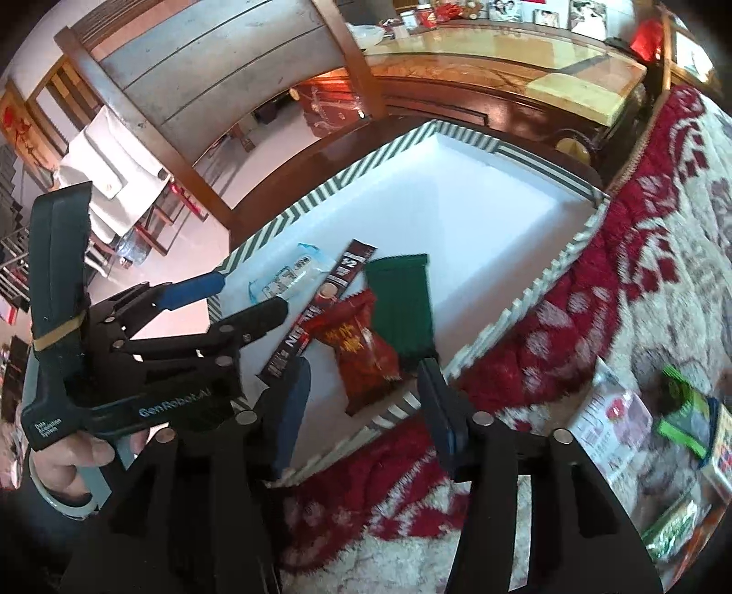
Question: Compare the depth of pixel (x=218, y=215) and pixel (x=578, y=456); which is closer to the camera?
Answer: I'd say pixel (x=578, y=456).

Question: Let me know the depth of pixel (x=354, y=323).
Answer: Depth: 0.171m.

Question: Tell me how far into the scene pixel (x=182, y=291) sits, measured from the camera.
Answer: About 0.179m.

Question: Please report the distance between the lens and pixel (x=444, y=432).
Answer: The depth is 0.074m.

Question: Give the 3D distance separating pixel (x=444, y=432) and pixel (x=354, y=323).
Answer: Looks like 0.104m.

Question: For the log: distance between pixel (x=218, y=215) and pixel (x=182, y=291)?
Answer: About 0.244m.

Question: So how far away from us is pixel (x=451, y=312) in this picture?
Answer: The camera is 0.194m from pixel (x=451, y=312).

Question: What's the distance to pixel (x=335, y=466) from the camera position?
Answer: About 0.182m from the camera.

